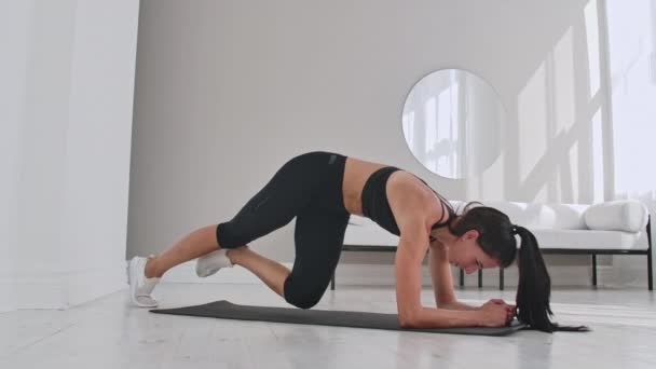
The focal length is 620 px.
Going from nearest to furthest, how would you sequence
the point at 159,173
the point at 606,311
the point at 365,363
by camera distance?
the point at 365,363, the point at 606,311, the point at 159,173

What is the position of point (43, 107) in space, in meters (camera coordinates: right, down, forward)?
(-1.14, -0.31, 2.49)

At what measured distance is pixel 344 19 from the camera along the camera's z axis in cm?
530

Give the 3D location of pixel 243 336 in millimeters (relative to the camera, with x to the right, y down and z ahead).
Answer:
(-250, 447, 1833)

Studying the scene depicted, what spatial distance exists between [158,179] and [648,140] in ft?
13.2

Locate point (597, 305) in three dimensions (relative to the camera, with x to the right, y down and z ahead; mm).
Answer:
(1407, 634, 3250)

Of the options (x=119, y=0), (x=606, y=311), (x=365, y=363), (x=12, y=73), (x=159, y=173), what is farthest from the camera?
(x=159, y=173)

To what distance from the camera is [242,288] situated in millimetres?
4301

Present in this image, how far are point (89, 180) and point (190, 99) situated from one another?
2240 mm

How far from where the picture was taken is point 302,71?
17.1ft

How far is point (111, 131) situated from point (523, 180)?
3.49m

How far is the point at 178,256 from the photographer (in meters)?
2.46

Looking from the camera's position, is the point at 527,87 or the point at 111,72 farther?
the point at 527,87

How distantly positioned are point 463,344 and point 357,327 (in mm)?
462

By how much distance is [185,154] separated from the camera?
5.01 m

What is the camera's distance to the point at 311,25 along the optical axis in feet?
17.3

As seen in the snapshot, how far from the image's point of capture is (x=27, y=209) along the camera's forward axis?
2445 millimetres

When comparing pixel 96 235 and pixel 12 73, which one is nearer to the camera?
pixel 12 73

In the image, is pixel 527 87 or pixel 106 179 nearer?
pixel 106 179

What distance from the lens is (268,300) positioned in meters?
3.29

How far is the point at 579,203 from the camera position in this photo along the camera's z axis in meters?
5.42

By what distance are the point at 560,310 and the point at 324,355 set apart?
184 cm

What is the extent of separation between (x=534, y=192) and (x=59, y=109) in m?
4.07
